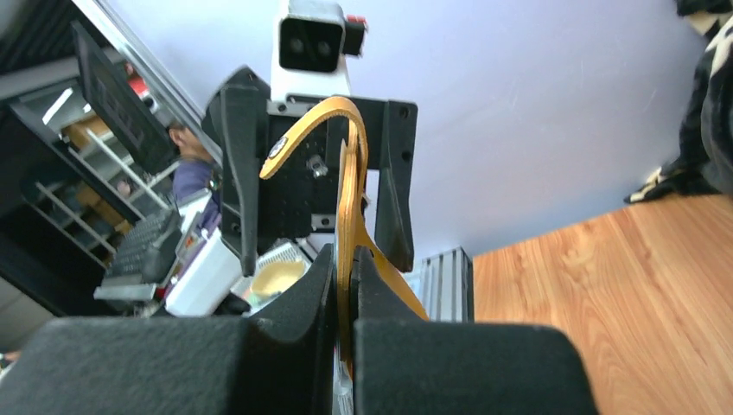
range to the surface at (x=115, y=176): 376 centimeters
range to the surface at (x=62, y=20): 310 centimeters
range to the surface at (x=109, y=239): 401 centimeters
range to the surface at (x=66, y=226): 383 centimeters
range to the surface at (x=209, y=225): 62 centimeters
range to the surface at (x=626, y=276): 50 centimeters
